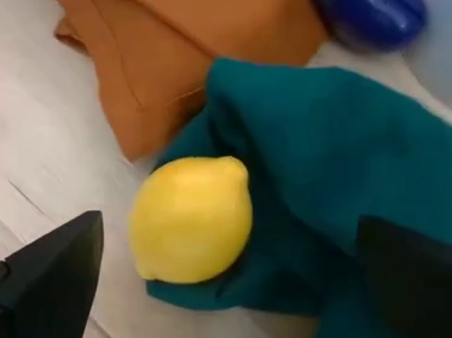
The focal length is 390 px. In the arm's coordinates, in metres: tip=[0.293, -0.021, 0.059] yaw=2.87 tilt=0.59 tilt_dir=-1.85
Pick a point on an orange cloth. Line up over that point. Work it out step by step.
Orange cloth: at (178, 4)
Spot straight below the gripper: (221, 235)
Gap right in the picture ≈ -0.016 m
Gap up in the picture ≈ 0.091 m
Picture right, in the arm's axes = (cos(yaw), sin(yaw)) = (cos(2.87), sin(2.87)) = (-0.963, 0.268)
Picture up, in the arm's axes = (-sin(yaw), cos(yaw)) = (-0.268, -0.963)
Move = gap right * picture right + gap up * picture up = -0.016 * (-0.963, 0.268) + 0.091 * (-0.268, -0.963) = (-0.009, -0.092) m
Target = tip + move = (0.293, -0.021) + (-0.009, -0.092) = (0.284, -0.113) m
Distance to move = sqrt((-0.009)^2 + (-0.092)^2) = 0.092 m
Lined up already (within 0.02 m)? 0.092 >= 0.02, so no
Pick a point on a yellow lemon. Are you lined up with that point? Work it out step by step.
Yellow lemon: at (191, 214)
Spot straight below the gripper: (221, 235)
Gap right in the picture ≈ -0.010 m
Gap up in the picture ≈ 0.007 m
Picture right, in the arm's axes = (cos(yaw), sin(yaw)) = (cos(2.87), sin(2.87)) = (-0.963, 0.268)
Picture up, in the arm's axes = (-sin(yaw), cos(yaw)) = (-0.268, -0.963)
Move = gap right * picture right + gap up * picture up = -0.010 * (-0.963, 0.268) + 0.007 * (-0.268, -0.963) = (0.008, -0.009) m
Target = tip + move = (0.293, -0.021) + (0.008, -0.009) = (0.301, -0.030) m
Distance to move = sqrt(0.008^2 + (-0.009)^2) = 0.012 m
Lined up (within 0.02 m)? 0.012 < 0.02, so yes
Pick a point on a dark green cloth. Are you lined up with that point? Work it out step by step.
Dark green cloth: at (351, 155)
Spot straight below the gripper: (221, 235)
Gap right in the picture ≈ 0.042 m
Gap up in the picture ≈ 0.026 m
Picture right, in the arm's axes = (cos(yaw), sin(yaw)) = (cos(2.87), sin(2.87)) = (-0.963, 0.268)
Picture up, in the arm's axes = (-sin(yaw), cos(yaw)) = (-0.268, -0.963)
Move = gap right * picture right + gap up * picture up = 0.042 * (-0.963, 0.268) + 0.026 * (-0.268, -0.963) = (-0.047, -0.014) m
Target = tip + move = (0.293, -0.021) + (-0.047, -0.014) = (0.246, -0.035) m
Distance to move = sqrt((-0.047)^2 + (-0.014)^2) = 0.049 m
Lined up (within 0.02 m)? 0.049 >= 0.02, so no
